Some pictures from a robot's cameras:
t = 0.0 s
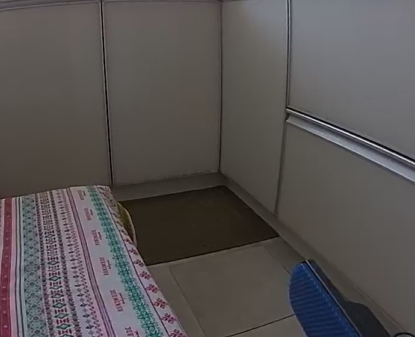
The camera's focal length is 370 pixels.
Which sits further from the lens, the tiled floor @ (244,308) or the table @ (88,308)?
The tiled floor
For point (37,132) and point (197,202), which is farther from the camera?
Point (197,202)
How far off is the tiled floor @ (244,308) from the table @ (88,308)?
20.5 in
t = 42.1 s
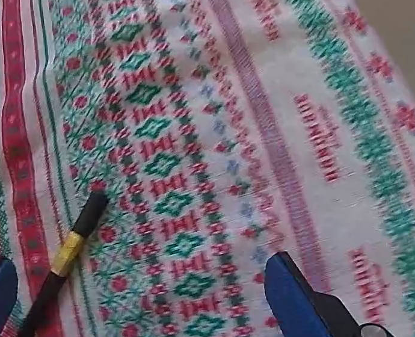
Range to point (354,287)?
5.5 in
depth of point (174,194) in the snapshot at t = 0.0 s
53.4 in
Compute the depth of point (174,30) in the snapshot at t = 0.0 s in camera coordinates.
44.4 in
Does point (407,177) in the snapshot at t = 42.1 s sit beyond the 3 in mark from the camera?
Yes
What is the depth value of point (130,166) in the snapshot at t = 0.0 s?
48.6 in
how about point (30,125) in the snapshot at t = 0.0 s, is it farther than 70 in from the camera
No
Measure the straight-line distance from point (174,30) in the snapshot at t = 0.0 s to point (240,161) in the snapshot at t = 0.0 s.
18.6 in
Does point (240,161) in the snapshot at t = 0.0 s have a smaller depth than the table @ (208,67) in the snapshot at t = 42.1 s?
No
